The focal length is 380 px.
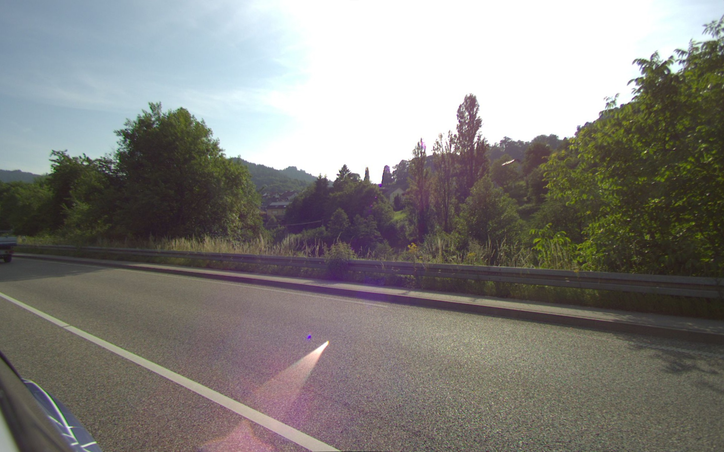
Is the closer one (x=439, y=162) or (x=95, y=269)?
(x=95, y=269)

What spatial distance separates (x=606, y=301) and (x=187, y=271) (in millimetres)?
12977

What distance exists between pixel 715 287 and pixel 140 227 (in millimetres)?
24542

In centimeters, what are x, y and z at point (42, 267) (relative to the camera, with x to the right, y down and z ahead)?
(-1544, 206, 1850)

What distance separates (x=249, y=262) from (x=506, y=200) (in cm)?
2018

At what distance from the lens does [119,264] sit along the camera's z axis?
60.6ft

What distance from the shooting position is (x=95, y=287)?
10880 millimetres

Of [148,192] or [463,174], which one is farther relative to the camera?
[463,174]

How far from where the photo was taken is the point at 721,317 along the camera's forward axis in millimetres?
5459

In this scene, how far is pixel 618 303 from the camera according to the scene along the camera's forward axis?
249 inches

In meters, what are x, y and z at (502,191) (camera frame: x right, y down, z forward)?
(10.61, -2.35, 27.41)

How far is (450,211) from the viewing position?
247ft

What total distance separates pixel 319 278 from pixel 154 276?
249 inches

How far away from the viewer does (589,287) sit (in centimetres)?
678

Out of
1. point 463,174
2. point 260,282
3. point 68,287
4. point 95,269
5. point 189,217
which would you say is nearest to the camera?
point 260,282

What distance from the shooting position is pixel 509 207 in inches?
1042

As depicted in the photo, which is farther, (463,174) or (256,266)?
(463,174)

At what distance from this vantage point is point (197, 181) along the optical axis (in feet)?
70.8

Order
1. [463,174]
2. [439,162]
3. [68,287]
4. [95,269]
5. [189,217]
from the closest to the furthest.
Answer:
[68,287], [95,269], [189,217], [463,174], [439,162]

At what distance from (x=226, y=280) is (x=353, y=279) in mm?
3833

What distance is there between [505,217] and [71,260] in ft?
92.4

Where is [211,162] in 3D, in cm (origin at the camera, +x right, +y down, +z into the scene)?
(-847, -355, 2202)

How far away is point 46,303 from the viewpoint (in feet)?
27.5
